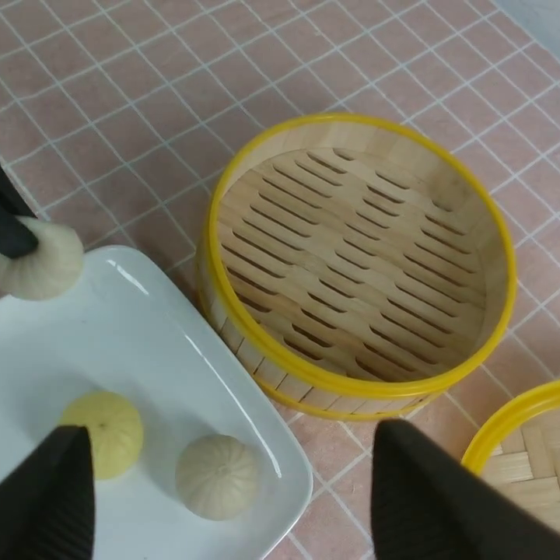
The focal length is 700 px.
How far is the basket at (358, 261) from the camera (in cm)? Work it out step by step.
Actual size: about 22.4 cm
Edges: (254, 139), (449, 386)
Apparent size = sqrt((449 - 254)^2 + (386 - 139)^2) = 315 px
Distance = focal length * actual size / apparent size = 700 * 22.4 / 315 = 49.8 cm
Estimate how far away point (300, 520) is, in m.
0.469
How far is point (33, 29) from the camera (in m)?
0.638
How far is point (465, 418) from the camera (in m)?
0.517
